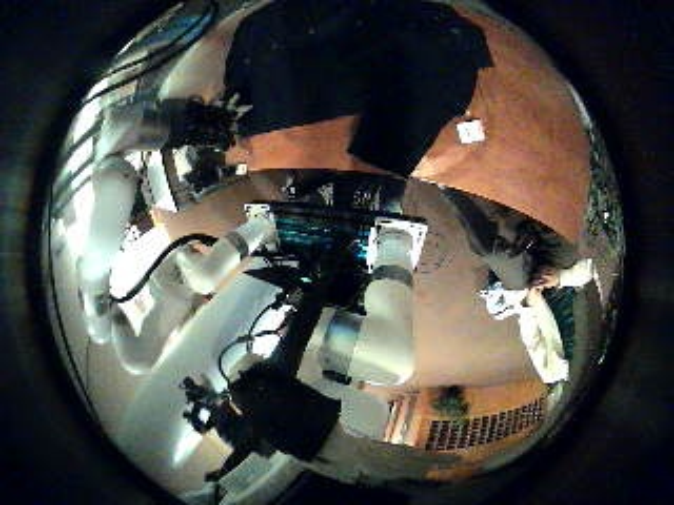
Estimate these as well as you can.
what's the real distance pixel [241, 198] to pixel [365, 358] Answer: 183.2 centimeters
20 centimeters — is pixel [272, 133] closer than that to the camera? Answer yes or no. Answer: no
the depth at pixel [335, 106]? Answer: 23.4 centimeters
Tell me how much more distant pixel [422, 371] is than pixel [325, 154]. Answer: 196.0 centimeters
